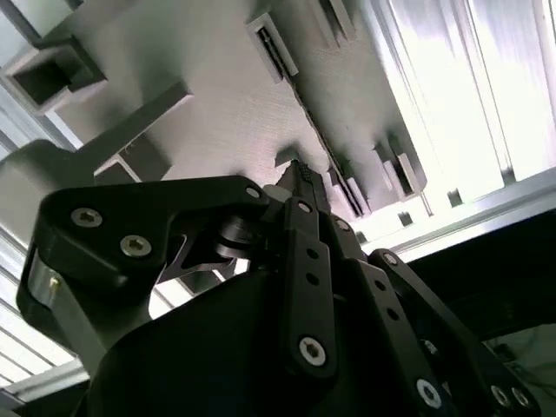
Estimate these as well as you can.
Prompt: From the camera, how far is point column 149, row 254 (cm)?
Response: 7.6 centimeters.

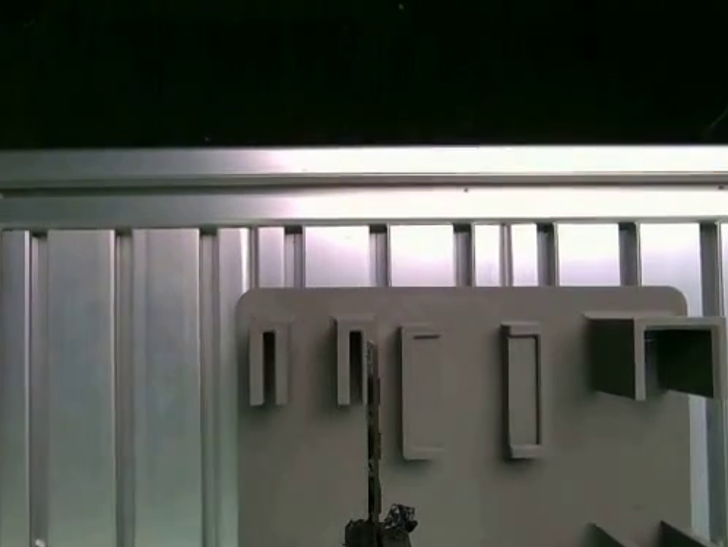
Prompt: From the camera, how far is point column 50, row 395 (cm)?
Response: 25.6 centimeters.

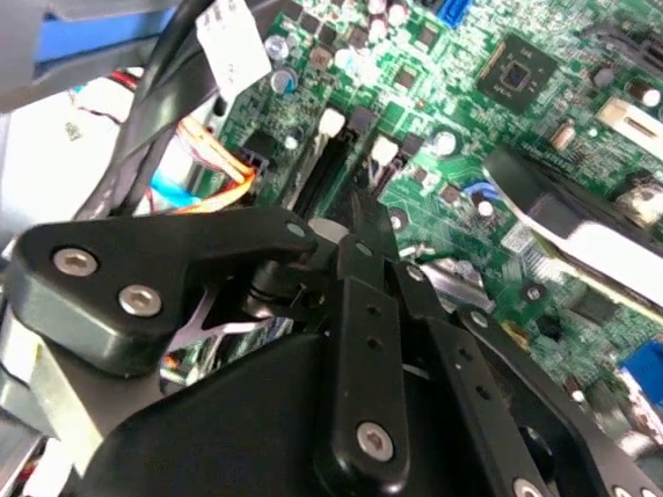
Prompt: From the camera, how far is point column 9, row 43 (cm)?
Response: 6.2 centimeters.

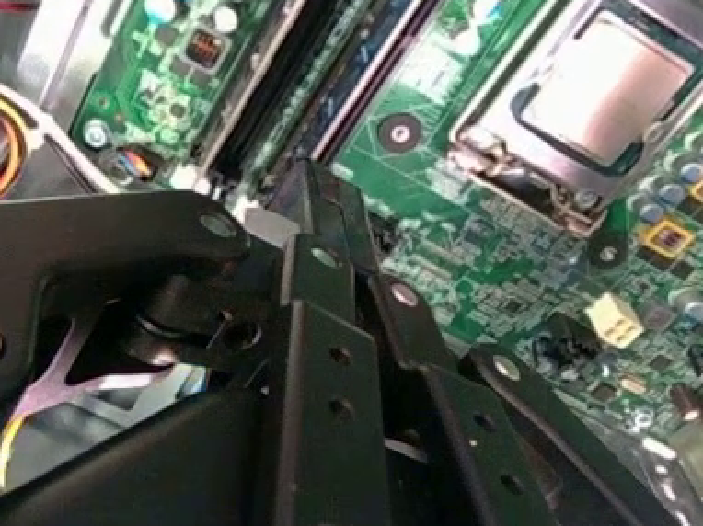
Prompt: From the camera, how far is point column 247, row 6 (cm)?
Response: 17.6 centimeters.

